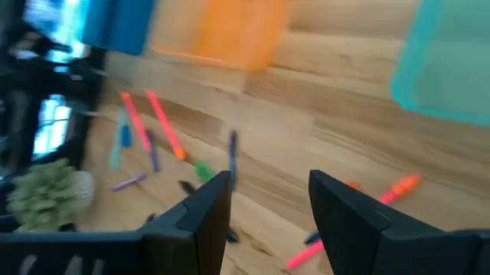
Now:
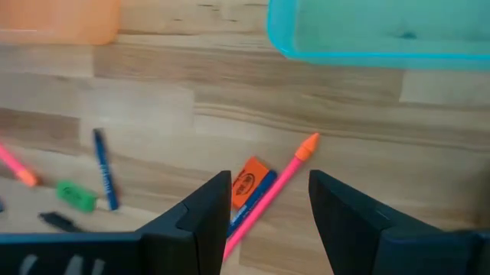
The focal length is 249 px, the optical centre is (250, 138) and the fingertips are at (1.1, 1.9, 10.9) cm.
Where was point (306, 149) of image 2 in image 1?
[402, 186]
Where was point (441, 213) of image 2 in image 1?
out of view
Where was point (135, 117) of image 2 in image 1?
[264, 128]
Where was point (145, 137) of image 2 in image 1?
[268, 145]
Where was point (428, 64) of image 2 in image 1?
out of view
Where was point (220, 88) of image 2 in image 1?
[337, 120]
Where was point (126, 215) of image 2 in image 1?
[238, 199]
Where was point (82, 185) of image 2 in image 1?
[213, 168]
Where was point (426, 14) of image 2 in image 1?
out of view
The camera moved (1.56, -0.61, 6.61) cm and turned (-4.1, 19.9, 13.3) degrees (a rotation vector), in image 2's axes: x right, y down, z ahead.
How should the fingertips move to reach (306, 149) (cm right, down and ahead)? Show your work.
Match in image 1: (402, 186)
Lens distortion: small
Corrected for the turn = (402, 186) rotated by (4.1, -19.9, -13.3) degrees = (304, 141)
Disparity in y = 141 − 149 = -8 px, too small to triangulate
Depth ≈ 20.1 cm
Right of the camera = (x − centre x) × depth ÷ focal length = (306 − 250) × 20.1 ÷ 249 = 4.5 cm
Down from the camera = (y − centre y) × depth ÷ focal length = (149 − 138) × 20.1 ÷ 249 = 0.9 cm
Offset = (right, down, depth) − fingertips = (4.5, 0.9, 20.1) − (1.1, 1.9, 10.9) = (3.4, -1.0, 9.2) cm
Is that point where the fingertips would close? no
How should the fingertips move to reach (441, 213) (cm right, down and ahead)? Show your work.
Match in image 1: out of view, so can't triangulate
Depth ≈ 18.2 cm
Right of the camera ≈ 14.2 cm
Down from the camera ≈ 5.6 cm
Offset = (right, down, depth) − fingertips = (14.2, 5.6, 18.2) − (1.1, 1.9, 10.9) = (13.1, 3.7, 7.3) cm
Is that point where the fingertips would close? no
